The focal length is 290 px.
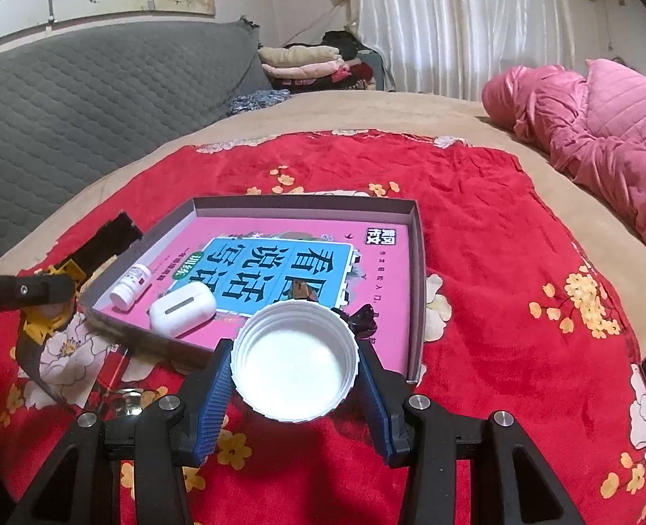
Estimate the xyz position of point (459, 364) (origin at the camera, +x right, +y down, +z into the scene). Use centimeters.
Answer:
(9.8, 7.1, 18.1)

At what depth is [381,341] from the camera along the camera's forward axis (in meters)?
0.20

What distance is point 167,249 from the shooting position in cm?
32.3

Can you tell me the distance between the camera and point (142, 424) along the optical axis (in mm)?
58

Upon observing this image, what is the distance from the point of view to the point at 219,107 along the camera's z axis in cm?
118.1

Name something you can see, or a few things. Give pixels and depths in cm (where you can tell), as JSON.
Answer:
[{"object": "pink quilted coat", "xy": [609, 136]}, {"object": "red flowered blanket", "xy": [491, 240], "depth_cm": 29.3}, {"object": "shallow open box", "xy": [418, 273]}, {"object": "white ribbed plastic cap", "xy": [296, 362], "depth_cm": 11.1}, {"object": "bed", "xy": [482, 117], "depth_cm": 91.0}]

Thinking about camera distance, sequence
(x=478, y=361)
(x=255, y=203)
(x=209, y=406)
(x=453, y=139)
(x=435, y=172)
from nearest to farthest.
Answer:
1. (x=209, y=406)
2. (x=478, y=361)
3. (x=255, y=203)
4. (x=435, y=172)
5. (x=453, y=139)

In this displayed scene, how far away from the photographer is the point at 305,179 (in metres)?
0.42

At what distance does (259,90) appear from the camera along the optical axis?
1.47 m

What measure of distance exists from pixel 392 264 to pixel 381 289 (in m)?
0.04

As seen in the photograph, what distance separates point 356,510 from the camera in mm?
112

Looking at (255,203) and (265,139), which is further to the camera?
(265,139)

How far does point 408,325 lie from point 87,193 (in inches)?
31.70

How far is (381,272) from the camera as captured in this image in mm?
260

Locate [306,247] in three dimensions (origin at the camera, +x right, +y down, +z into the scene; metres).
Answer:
(-0.017, -0.016, 0.302)

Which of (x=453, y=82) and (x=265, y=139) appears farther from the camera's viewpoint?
(x=453, y=82)

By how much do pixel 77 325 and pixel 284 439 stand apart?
9.59 inches

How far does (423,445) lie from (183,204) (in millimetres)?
395
